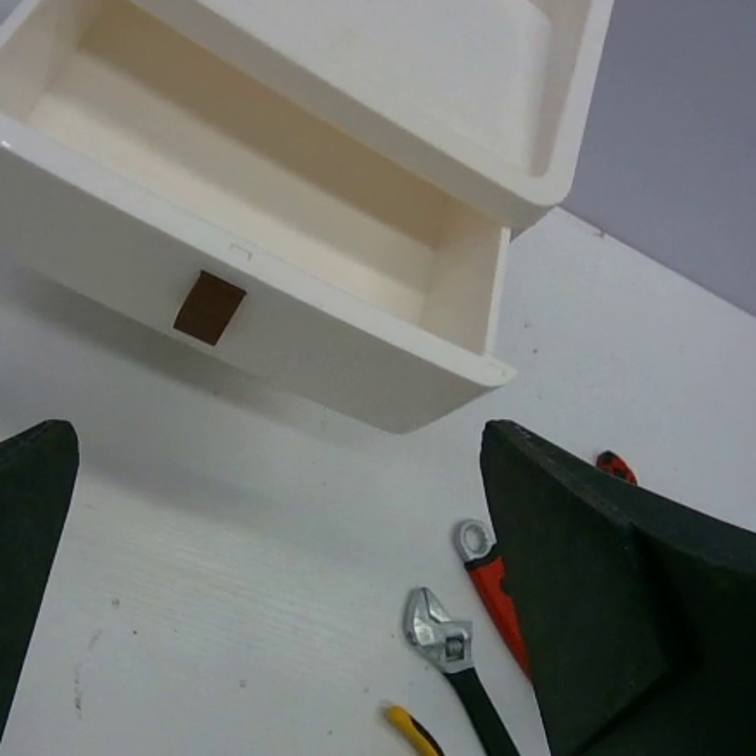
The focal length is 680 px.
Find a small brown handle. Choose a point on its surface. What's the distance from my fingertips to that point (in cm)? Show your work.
Where the fingertips would meet: pixel (277, 432), depth ≈ 14.9 cm
Small brown handle: pixel (207, 308), depth ≈ 27.1 cm
Ahead = object depth - fingertip depth = 27.1 - 14.9 = 12.2 cm
Right of the fingertips ≈ -3.2 cm
Down from the fingertips ≈ -3.6 cm
Total distance = √(ahead² + right² + down²) = √(12.2² + (-3.2)² + (-3.6)²) = 13.1 cm
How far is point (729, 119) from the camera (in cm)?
61.6
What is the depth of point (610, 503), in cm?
9.3
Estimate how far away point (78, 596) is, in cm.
39.0
